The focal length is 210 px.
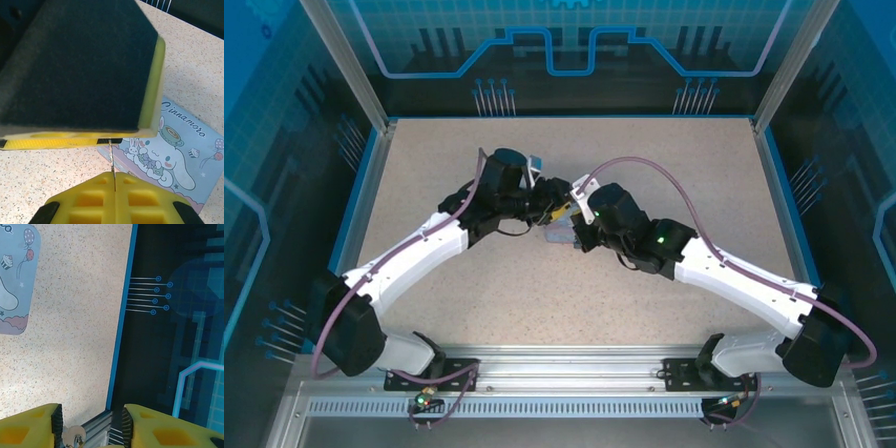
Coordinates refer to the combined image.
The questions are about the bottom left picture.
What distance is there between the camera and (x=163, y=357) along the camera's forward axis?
69.2 cm

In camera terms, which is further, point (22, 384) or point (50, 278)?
point (50, 278)

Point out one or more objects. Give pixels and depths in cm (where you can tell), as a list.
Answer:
- key (73,439)
- blue strip (122,315): 73.7 cm

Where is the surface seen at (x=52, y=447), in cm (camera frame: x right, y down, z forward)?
(-2.1, 4.1, 7.4)

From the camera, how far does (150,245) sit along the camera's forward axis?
71.9cm

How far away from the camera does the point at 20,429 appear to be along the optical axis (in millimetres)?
67

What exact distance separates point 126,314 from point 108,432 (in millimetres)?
424

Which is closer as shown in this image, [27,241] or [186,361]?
[27,241]

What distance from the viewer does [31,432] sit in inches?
2.53

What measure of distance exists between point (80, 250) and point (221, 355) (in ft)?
1.575

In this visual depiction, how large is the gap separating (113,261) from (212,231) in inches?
12.13

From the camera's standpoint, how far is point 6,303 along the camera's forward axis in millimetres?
217

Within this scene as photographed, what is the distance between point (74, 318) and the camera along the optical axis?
0.467 m

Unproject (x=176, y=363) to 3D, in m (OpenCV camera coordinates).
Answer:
(0.199, 0.086, 0.674)

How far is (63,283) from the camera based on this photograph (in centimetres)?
41.2

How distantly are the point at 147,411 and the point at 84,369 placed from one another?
0.464 meters

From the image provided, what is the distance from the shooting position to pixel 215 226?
0.642 m

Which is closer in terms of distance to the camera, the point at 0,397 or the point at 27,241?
the point at 27,241
